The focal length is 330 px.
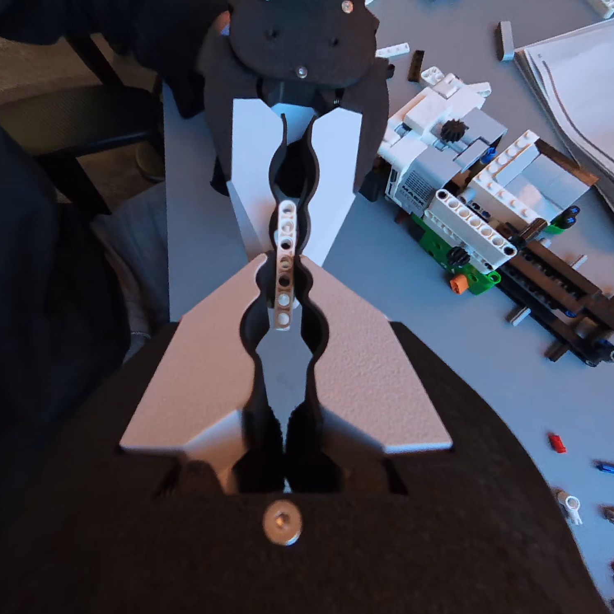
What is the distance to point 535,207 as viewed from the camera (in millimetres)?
201

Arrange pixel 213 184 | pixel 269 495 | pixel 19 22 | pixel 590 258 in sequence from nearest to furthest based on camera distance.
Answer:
pixel 269 495
pixel 213 184
pixel 590 258
pixel 19 22

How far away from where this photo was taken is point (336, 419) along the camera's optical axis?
7.0 centimetres

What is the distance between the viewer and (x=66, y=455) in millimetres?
61

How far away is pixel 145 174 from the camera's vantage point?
1099 mm

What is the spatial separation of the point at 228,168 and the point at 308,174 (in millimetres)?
42

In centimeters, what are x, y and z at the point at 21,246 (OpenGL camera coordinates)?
(-22.8, 4.8, -25.0)

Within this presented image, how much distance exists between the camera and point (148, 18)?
259mm

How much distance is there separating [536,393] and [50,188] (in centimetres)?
41.9

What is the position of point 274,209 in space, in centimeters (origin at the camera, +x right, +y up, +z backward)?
(-1.6, 4.7, -15.6)

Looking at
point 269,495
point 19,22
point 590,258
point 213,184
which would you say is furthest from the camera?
point 19,22

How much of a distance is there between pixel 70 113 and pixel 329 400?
0.463m

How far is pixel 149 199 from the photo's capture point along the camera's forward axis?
417 millimetres

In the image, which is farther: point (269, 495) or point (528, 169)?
point (528, 169)

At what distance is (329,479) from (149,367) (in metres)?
0.169

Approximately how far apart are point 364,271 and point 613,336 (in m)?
0.155

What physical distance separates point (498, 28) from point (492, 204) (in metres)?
0.212

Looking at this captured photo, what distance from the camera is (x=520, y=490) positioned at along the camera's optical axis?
6.1cm

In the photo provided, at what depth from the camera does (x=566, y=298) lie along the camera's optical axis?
0.723 ft

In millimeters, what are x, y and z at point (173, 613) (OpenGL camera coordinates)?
(-17, -38, -42)

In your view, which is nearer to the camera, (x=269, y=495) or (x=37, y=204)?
(x=269, y=495)

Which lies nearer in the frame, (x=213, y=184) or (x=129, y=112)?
(x=213, y=184)

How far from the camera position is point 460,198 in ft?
0.687
